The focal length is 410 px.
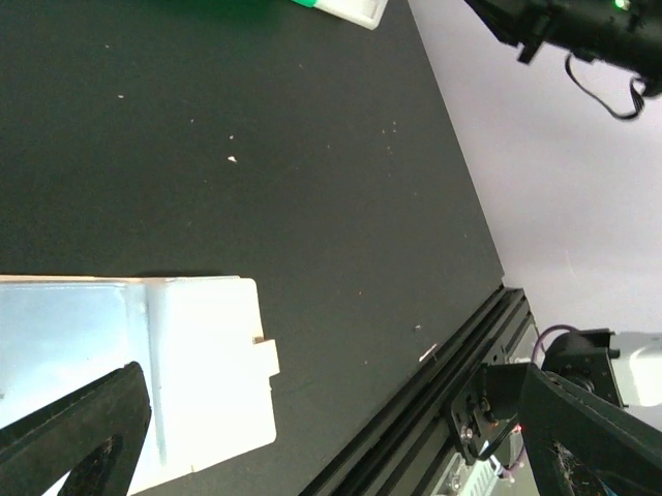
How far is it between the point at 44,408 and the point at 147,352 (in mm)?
149

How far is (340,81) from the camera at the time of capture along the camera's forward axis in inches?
17.21

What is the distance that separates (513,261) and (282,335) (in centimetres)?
57.8

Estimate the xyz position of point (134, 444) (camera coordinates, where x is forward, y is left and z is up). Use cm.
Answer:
(9.0, 4.4, -4.3)

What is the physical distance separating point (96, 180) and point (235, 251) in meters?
0.092

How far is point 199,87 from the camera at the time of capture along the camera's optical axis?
28.6cm

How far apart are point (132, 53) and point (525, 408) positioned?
0.283 metres

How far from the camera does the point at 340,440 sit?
0.301 metres

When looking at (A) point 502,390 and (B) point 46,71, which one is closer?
(B) point 46,71

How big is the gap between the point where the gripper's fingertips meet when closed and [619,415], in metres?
0.056

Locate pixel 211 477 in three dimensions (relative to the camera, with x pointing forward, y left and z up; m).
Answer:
(0.221, 0.066, -0.124)

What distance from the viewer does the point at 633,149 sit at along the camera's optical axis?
600 mm

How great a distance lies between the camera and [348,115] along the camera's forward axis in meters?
0.430

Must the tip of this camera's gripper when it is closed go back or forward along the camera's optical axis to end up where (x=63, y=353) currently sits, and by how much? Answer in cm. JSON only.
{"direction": "forward", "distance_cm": 8.6}

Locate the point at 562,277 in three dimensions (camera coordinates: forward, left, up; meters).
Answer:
(0.694, -0.396, -0.045)

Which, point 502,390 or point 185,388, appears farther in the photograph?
point 502,390

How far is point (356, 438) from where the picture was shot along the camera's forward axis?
1.036 feet

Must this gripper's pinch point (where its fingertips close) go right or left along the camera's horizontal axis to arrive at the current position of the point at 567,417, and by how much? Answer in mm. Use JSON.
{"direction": "right", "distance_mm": 44}

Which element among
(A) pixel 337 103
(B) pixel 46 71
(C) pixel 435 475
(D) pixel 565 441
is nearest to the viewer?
(D) pixel 565 441

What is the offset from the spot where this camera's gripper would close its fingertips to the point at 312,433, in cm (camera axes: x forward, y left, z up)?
(18.7, 1.4, -9.4)

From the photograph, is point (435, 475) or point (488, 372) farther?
point (488, 372)

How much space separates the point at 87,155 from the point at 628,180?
70.6cm

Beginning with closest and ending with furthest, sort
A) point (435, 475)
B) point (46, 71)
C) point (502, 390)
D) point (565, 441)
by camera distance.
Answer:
1. point (565, 441)
2. point (46, 71)
3. point (435, 475)
4. point (502, 390)

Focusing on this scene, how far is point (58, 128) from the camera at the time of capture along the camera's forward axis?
208 millimetres

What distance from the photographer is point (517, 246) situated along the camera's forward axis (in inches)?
28.50

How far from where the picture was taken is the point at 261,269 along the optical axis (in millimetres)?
286

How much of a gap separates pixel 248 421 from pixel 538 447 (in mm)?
191
